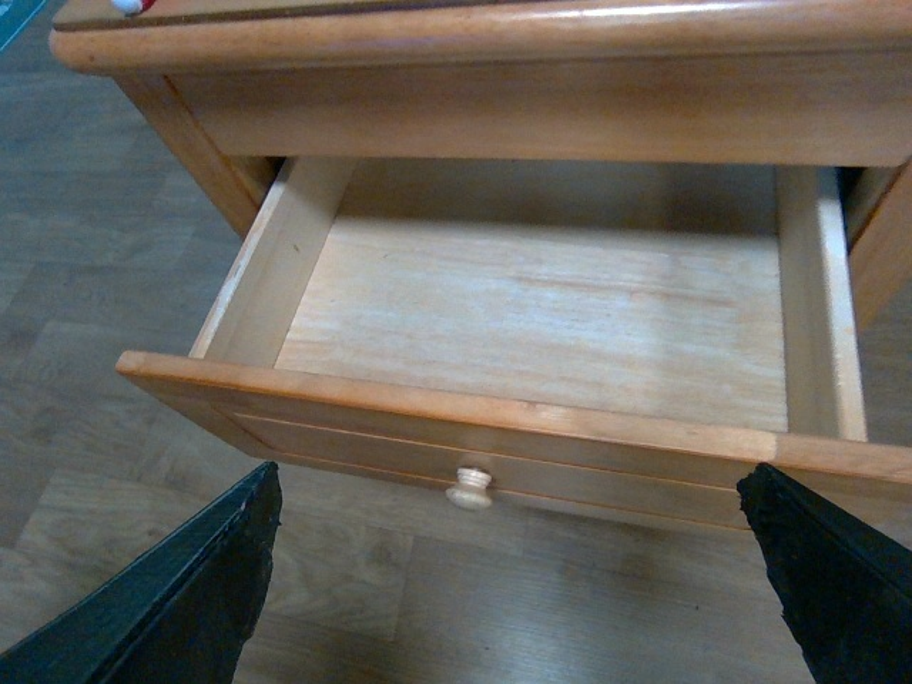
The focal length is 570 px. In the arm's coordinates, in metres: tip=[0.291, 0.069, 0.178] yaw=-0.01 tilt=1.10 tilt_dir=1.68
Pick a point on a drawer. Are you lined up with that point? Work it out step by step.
Drawer: pixel (542, 328)
Where the gripper would land if lowered vertically: (579, 664)
Error right in the image ≈ 0.001 m
Error up in the image ≈ 0.180 m
Image right, in the arm's axes = (cos(yaw), sin(yaw)) = (cos(-0.01), sin(-0.01)) = (1.000, -0.010)
Image up, in the arm's axes = (-sin(yaw), cos(yaw)) = (0.010, 1.000)
Move = error right × image right + error up × image up = 0.001 × (1.000, -0.010) + 0.180 × (0.010, 1.000) = (0.003, 0.180) m
Target = tip + move = (0.291, 0.069) + (0.003, 0.180) = (0.294, 0.249) m
Distance to move = √(0.003² + 0.180²) = 0.180 m
Lined up (within 0.02 m)? 0.180 ≥ 0.02, so no
